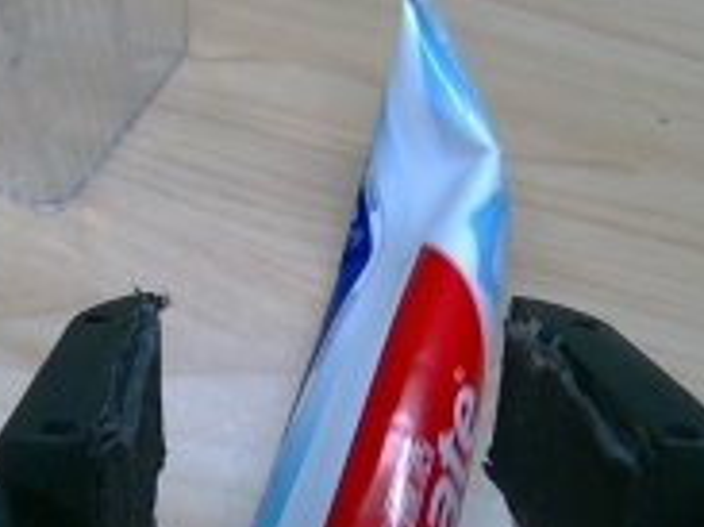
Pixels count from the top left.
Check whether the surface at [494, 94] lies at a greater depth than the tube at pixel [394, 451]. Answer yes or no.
yes
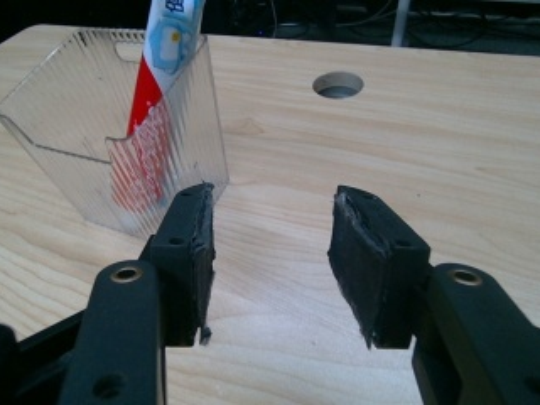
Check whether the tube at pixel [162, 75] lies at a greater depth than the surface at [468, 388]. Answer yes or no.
yes
